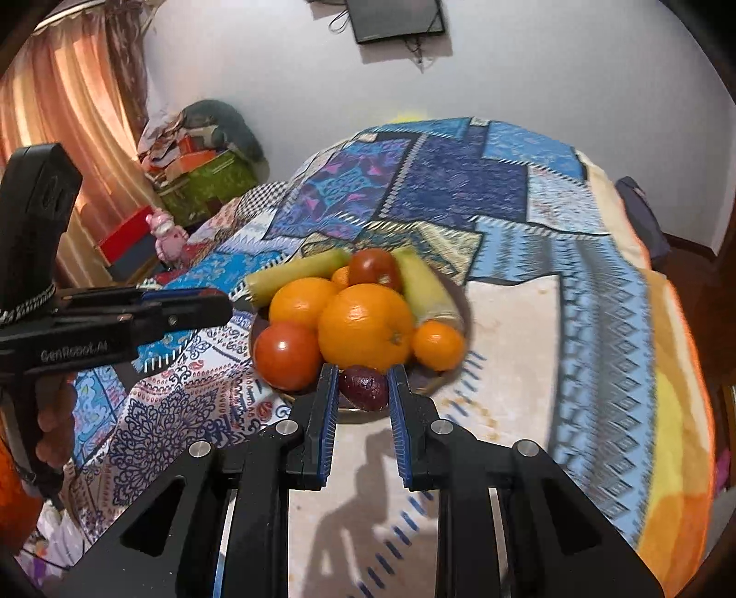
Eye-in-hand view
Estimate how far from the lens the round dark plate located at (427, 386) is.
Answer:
It's 17.9 cm away.
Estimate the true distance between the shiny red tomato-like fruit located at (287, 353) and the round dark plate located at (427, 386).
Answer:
About 9.4 cm, straight-line.
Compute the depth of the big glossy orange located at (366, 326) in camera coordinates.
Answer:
Estimated at 17.2 cm.
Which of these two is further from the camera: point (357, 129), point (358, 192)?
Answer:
Point (357, 129) is the more distant one.
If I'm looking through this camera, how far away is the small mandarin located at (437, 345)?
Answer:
Looks like 17.5 cm.
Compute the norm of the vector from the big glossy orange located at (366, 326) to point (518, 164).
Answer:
My estimate is 40.9 cm.
